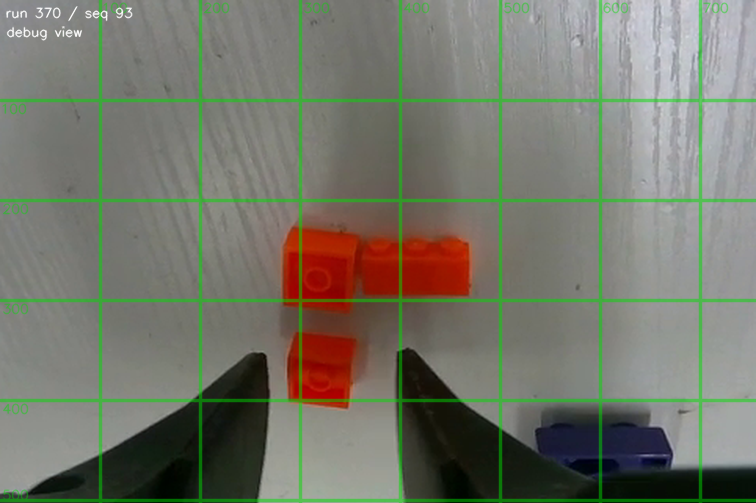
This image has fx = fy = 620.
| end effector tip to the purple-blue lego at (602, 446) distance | 7.0 cm |
